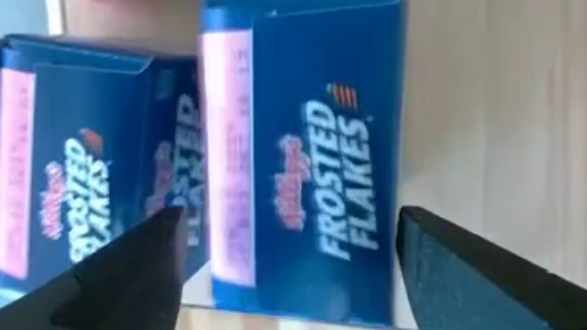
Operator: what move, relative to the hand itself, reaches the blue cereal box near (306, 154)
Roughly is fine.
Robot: Right: 0 cm; up: 2 cm; back: 0 cm
